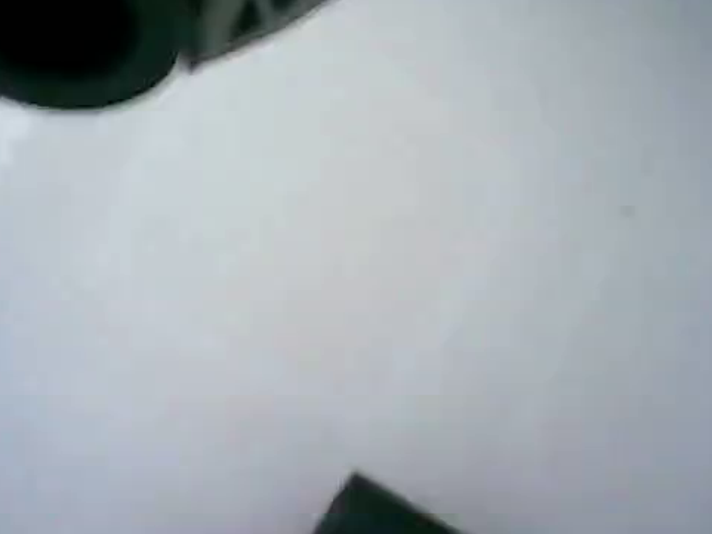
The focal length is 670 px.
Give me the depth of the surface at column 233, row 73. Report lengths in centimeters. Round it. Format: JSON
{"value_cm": 22}
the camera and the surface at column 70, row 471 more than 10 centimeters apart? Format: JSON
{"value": true}
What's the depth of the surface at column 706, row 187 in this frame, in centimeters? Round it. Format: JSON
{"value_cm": 25}
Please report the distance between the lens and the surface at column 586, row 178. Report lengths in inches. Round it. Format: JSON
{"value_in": 10}
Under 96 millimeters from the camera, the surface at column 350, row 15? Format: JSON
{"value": false}
